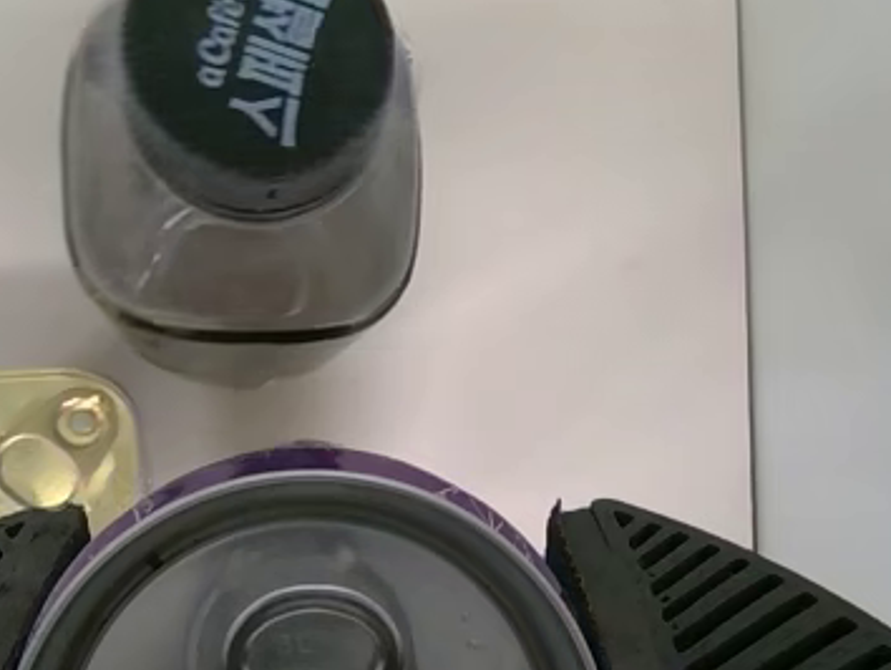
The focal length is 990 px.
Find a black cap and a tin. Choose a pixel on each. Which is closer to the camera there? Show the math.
Black cap: at (257, 36), depth: about 13.6 cm
Tin: at (1, 444), depth: about 23.9 cm
Compare the depths: 13.6 < 23.9
Closer to the camera: black cap
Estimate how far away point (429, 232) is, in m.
0.308
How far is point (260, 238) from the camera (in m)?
0.162
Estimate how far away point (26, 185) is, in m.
0.286
